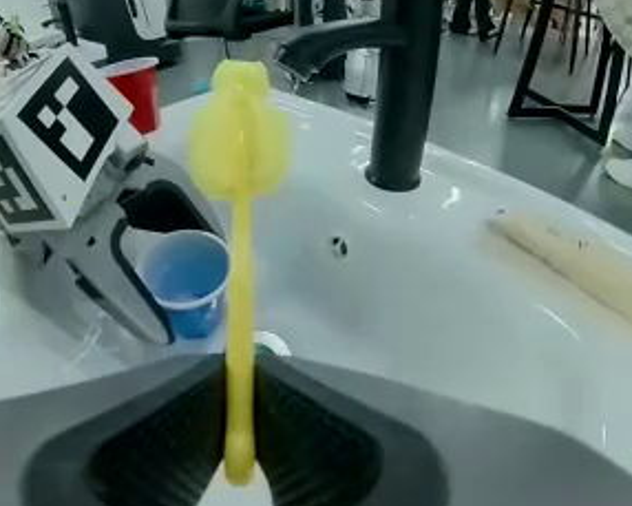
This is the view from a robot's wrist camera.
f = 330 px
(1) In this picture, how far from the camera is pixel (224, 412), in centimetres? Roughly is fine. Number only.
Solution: 11
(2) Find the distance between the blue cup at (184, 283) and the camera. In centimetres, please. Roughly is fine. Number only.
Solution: 26
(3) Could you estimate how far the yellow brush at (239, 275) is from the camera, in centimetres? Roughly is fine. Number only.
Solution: 12
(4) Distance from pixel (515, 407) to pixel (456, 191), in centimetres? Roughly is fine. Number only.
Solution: 16
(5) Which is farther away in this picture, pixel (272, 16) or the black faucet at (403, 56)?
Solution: pixel (272, 16)
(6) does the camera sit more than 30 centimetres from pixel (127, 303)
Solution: no
